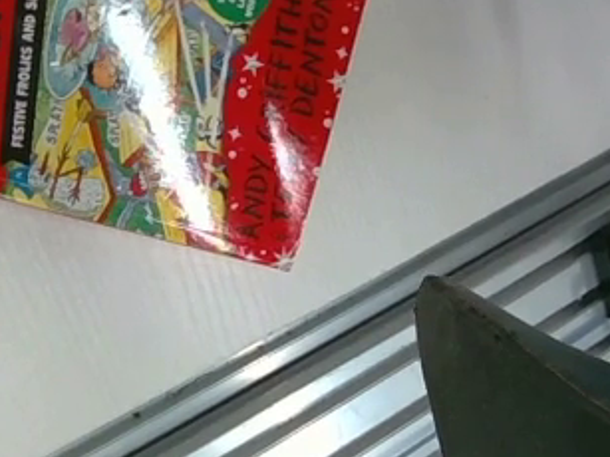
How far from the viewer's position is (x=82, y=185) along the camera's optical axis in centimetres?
28.6

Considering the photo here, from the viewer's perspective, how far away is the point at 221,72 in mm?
311

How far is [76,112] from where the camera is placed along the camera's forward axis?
0.281 m

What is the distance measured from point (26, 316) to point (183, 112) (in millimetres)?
103

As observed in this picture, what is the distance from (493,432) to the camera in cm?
11.6

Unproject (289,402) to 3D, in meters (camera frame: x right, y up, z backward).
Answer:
(-0.008, -0.081, -0.369)

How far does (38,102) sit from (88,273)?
75mm

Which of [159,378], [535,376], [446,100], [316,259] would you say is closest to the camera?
[535,376]

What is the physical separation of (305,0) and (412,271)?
0.149 meters

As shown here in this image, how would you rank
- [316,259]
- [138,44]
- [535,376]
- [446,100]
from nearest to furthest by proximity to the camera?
[535,376] < [138,44] < [316,259] < [446,100]

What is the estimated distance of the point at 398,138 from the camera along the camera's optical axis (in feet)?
1.263

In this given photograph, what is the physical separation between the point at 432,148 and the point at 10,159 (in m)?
0.212

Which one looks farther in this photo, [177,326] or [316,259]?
[316,259]

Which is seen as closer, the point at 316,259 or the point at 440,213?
the point at 316,259

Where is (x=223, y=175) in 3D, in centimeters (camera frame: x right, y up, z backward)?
(-3.4, 2.2, -31.6)

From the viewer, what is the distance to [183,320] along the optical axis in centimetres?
33.5

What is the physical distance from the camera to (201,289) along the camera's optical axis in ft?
1.109

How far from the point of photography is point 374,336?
39.3cm

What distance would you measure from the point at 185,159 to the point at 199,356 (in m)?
0.091

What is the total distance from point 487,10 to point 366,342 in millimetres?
178

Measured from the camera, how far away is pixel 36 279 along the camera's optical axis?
298mm

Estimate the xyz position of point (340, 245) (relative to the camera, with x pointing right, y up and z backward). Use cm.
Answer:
(1.6, -0.8, -37.5)

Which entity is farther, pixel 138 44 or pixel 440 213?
pixel 440 213
